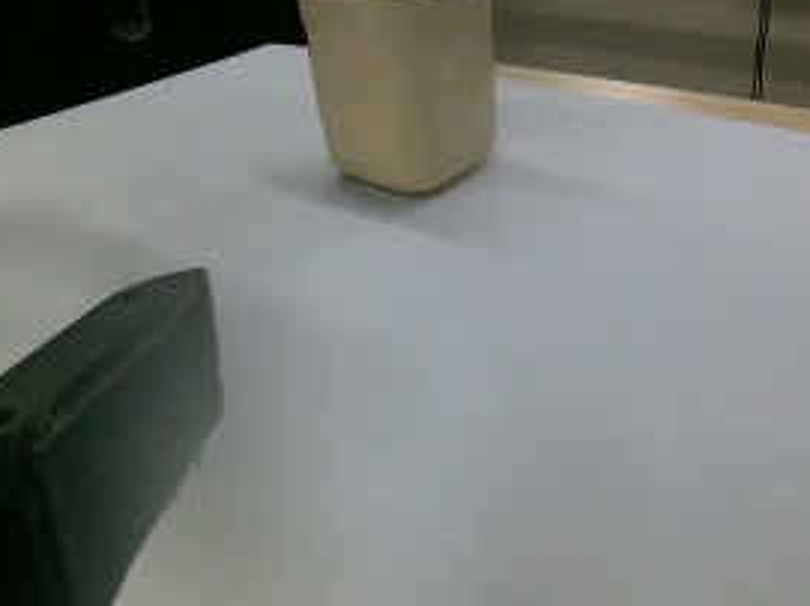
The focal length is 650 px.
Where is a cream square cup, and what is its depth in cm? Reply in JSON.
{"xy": [399, 16], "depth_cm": 30.2}
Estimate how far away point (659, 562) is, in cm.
17.1
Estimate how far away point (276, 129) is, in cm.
46.5
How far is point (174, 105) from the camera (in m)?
0.533
